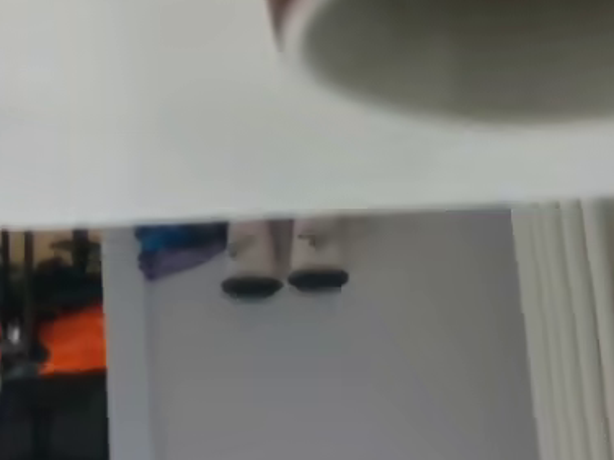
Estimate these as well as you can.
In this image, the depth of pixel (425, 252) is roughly 1.52 metres.
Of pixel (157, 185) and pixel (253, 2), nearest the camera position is pixel (253, 2).
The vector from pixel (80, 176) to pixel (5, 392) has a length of 2.93 metres.
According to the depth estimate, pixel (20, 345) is 3.06 metres from the camera.
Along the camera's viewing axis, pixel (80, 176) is 0.56 metres out.
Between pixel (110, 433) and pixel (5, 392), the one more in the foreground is pixel (110, 433).
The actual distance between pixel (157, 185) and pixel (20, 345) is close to 2.63 metres.
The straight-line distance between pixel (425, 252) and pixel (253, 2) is 1.20 metres.
